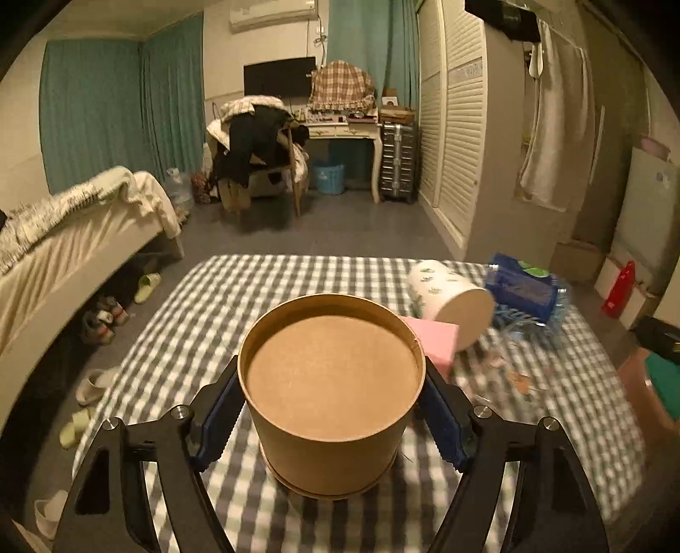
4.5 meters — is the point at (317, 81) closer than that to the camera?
yep
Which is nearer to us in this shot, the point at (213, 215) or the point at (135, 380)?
the point at (135, 380)
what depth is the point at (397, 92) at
1.9 meters
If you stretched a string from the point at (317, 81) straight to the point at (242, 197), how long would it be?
1.4 meters
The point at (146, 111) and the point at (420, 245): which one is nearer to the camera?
the point at (420, 245)
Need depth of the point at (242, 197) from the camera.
1.8 meters
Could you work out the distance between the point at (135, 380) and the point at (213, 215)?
2.2 meters
